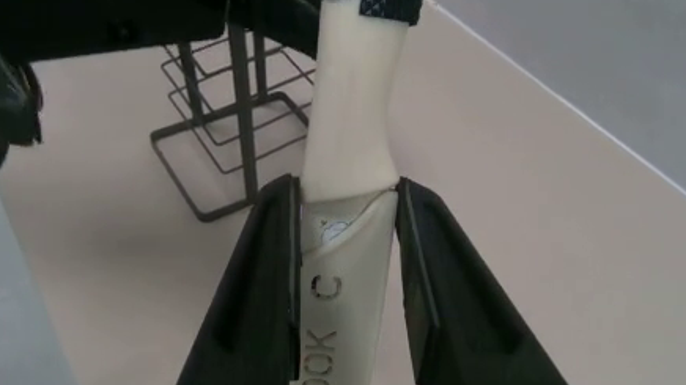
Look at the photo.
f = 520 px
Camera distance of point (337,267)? Around 11.3 cm.
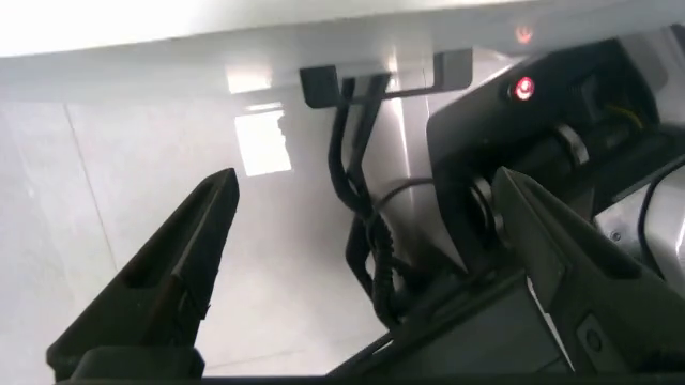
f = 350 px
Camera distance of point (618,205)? Around 28.2 cm.
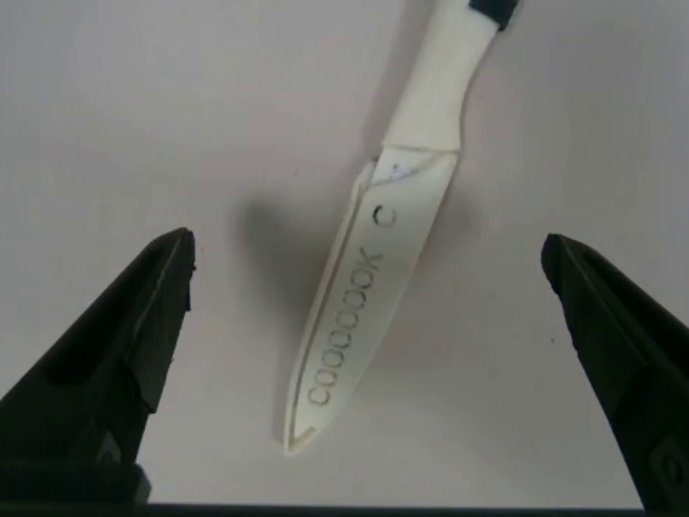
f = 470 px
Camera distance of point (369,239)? Around 15.9 cm.
